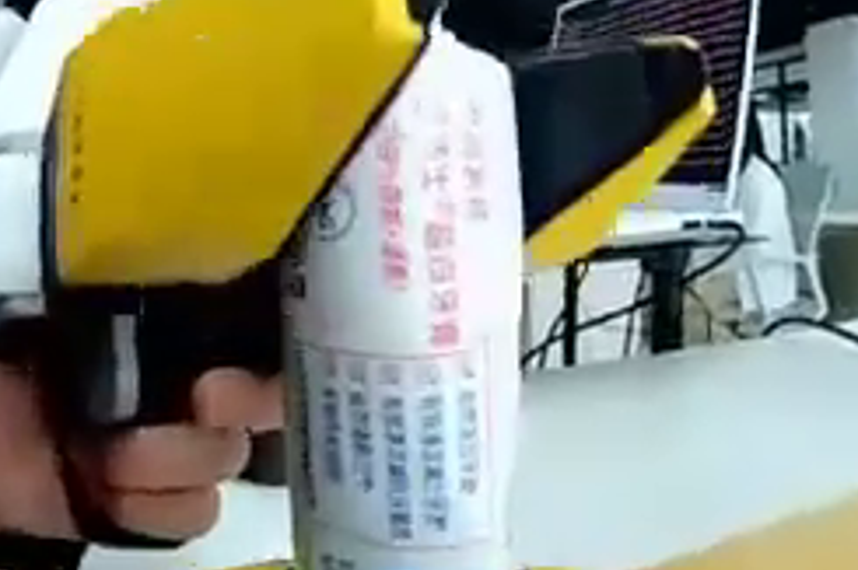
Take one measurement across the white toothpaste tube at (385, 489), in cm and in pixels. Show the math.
Real size ≈ 2.7 cm
Edge pixels: (292, 491), (509, 487)
Size in the image = √((509 - 292)² + (491 - 487)²) = 217 px
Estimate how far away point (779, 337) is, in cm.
65.8
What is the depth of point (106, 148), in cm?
7.2
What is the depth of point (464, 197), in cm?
7.9
